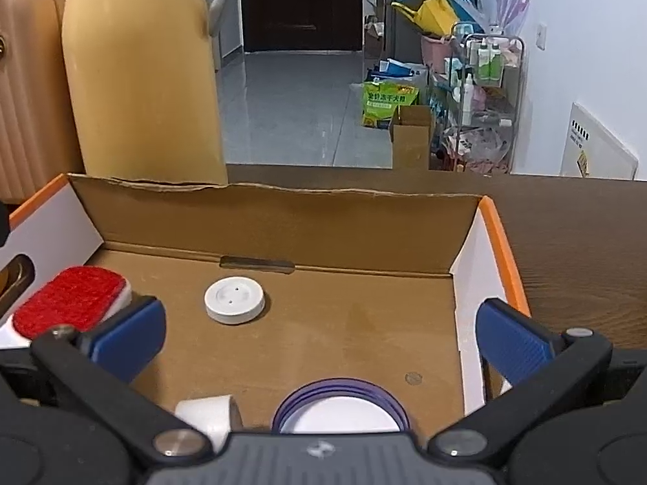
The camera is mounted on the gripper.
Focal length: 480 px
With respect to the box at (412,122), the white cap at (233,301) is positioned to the left in the frame.
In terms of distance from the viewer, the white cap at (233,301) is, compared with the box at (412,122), closer.
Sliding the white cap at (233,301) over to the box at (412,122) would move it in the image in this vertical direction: up.
